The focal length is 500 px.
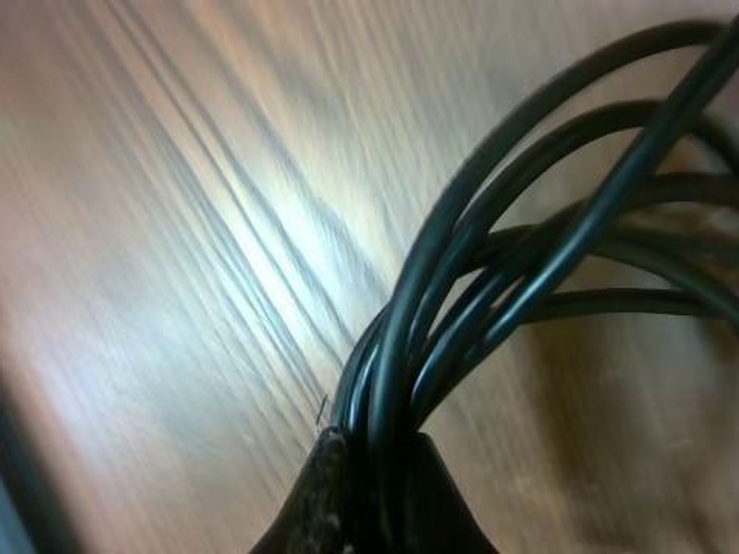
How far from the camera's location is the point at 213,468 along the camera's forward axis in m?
0.193

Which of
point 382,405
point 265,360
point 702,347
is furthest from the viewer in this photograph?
point 265,360

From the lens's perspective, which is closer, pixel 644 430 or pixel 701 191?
pixel 701 191

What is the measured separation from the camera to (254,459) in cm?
18.3

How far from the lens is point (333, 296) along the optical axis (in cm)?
15.4

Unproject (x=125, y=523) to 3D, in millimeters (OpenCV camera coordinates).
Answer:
(-106, 108, 222)

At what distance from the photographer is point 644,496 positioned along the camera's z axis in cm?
13.1

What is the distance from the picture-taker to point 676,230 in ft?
0.368

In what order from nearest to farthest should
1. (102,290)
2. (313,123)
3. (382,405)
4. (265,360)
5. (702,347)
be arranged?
(382,405), (702,347), (313,123), (265,360), (102,290)

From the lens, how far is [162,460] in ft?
0.666

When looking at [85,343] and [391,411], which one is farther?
[85,343]

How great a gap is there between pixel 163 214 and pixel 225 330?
0.146ft

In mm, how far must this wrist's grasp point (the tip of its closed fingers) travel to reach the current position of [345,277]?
67

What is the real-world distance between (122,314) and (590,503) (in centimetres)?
17.2

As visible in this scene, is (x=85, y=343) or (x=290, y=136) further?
(x=85, y=343)

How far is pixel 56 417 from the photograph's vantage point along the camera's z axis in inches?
8.81

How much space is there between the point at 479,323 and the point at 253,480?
0.130 m

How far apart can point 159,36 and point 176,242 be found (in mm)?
65

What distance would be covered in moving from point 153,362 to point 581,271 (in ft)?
0.508

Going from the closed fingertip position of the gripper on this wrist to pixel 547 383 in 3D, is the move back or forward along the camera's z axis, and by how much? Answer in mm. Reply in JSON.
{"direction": "forward", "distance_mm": 39}

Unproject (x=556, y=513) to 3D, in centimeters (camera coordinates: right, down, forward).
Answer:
(5.4, 6.8, 14.2)

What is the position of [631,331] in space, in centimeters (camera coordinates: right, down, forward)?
(6.6, 1.4, 12.2)

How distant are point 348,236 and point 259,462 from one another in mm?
93

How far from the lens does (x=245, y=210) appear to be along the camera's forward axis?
0.159 metres

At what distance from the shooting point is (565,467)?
0.137m

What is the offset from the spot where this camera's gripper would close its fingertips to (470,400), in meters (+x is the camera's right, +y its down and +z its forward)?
(0.025, 0.002, 0.049)

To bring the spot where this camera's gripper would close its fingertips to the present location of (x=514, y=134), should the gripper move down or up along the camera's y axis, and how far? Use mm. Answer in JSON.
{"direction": "up", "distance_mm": 68}
